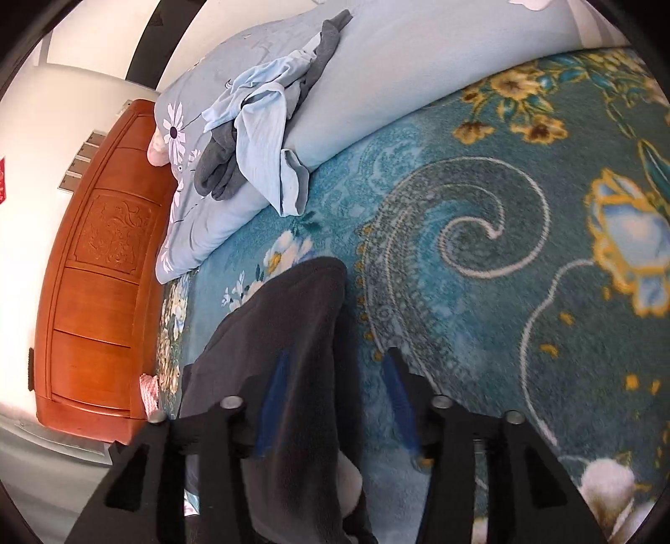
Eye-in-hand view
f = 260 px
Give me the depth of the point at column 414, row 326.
Maybe 6.1 inches.
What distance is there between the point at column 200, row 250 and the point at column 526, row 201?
Just about 20.3 inches.
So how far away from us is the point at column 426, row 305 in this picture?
It's 6.0 inches away.
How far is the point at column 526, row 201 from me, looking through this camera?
4.5 inches from the camera.
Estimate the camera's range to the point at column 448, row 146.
That's 6.2 inches.
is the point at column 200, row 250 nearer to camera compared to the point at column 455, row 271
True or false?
False
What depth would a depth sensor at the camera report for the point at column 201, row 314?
Its depth is about 18.7 inches.
